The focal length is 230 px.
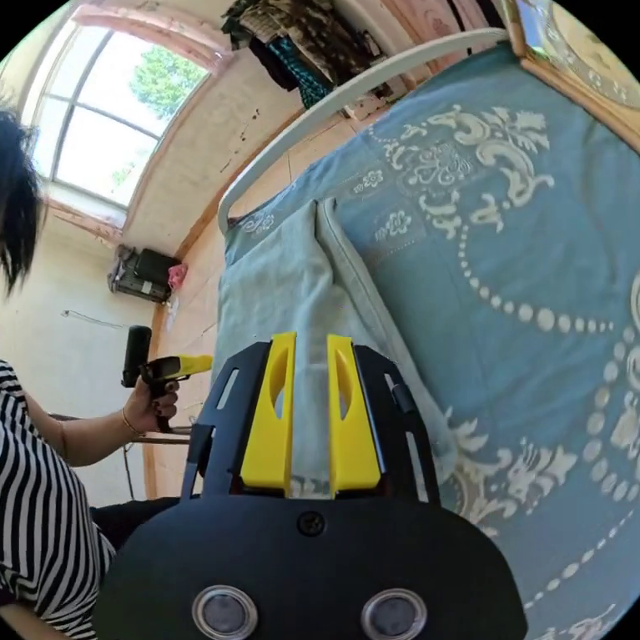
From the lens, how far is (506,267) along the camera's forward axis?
137mm

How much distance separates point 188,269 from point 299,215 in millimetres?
2232

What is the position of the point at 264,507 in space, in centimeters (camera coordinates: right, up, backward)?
(-1.3, -4.4, -4.2)

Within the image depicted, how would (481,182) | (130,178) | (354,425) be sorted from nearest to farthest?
(354,425) → (481,182) → (130,178)

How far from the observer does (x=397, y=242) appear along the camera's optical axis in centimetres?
20.1

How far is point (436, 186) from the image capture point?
0.189 metres

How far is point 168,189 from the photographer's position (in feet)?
5.324

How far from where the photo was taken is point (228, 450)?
0.197 ft

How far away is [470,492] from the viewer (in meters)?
0.109

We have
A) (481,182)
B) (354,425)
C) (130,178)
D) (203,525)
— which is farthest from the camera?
(130,178)

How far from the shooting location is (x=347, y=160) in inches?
11.03

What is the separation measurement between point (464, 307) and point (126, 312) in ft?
9.596

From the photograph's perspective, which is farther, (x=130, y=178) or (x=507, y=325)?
(x=130, y=178)

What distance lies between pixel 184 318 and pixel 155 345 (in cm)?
86.6

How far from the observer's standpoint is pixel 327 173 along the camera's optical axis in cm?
29.9

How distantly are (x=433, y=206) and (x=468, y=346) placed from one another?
129 mm

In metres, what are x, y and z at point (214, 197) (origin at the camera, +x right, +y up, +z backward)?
(-0.929, 1.115, -1.817)

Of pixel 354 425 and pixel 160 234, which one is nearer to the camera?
pixel 354 425

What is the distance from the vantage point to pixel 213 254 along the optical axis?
1.715 m

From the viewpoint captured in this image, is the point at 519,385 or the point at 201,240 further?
the point at 201,240

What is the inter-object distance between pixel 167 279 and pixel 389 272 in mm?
2654

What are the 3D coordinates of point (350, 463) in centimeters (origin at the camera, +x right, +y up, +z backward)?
(0.9, -4.1, -5.9)

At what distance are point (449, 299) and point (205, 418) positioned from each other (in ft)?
0.560
